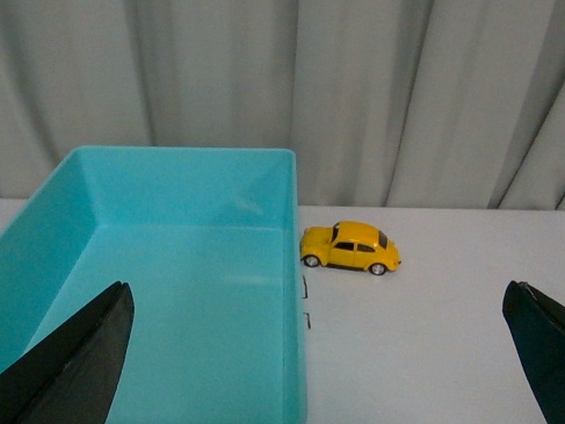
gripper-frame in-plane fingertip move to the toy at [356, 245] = 8 cm right, 22 cm down
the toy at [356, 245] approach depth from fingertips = 31 cm
